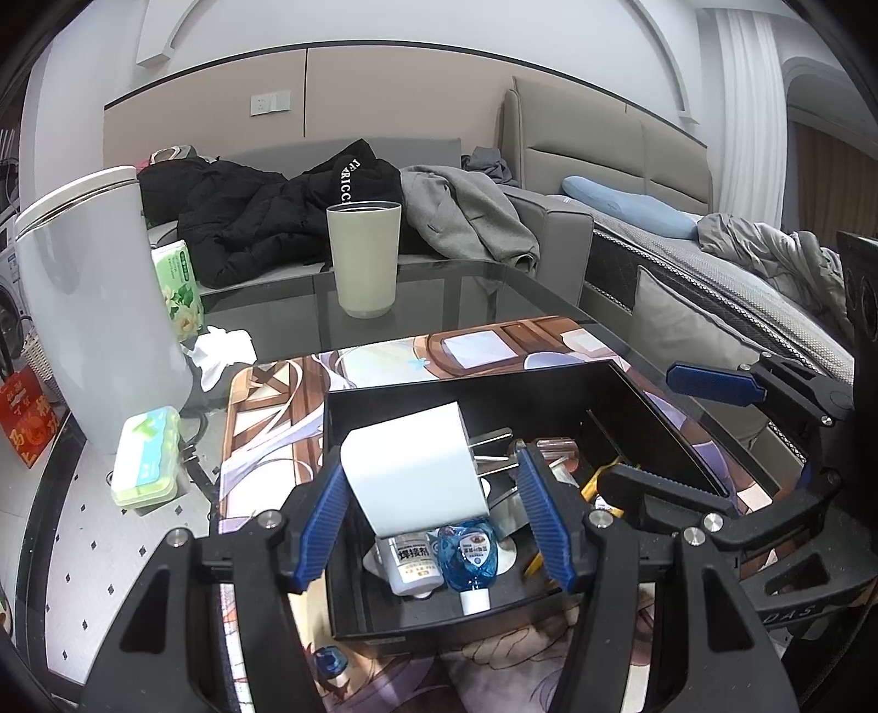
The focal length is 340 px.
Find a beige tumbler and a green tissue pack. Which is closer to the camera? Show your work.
Beige tumbler: pixel (364, 228), depth ~ 32.3 cm
Green tissue pack: pixel (172, 263), depth ~ 27.9 cm
Compare the depths: 27.9 < 32.3
Closer to the camera: green tissue pack
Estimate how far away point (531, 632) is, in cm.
12.3
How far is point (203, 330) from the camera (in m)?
0.354
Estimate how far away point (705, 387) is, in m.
0.137
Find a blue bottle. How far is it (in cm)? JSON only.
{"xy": [467, 548], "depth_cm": 14.3}
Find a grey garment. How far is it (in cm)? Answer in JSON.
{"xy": [459, 209], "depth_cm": 84.8}
